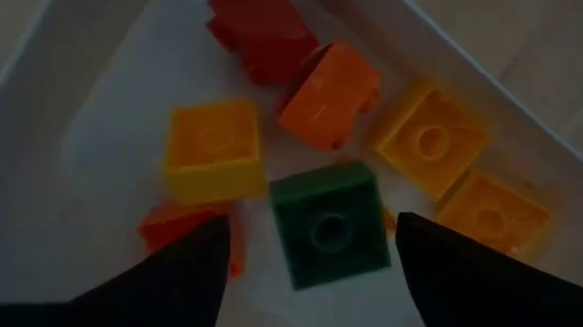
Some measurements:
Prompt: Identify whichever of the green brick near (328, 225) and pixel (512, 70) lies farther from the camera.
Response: Pixel (512, 70)

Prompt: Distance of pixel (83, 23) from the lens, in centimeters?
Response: ~13.8 centimeters

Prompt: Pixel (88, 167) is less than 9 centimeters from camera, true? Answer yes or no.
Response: No

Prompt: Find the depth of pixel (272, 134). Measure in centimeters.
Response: ~15.6 centimeters

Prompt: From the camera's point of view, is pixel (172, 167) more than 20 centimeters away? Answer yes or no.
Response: No

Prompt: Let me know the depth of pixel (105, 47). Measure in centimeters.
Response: ~14.1 centimeters

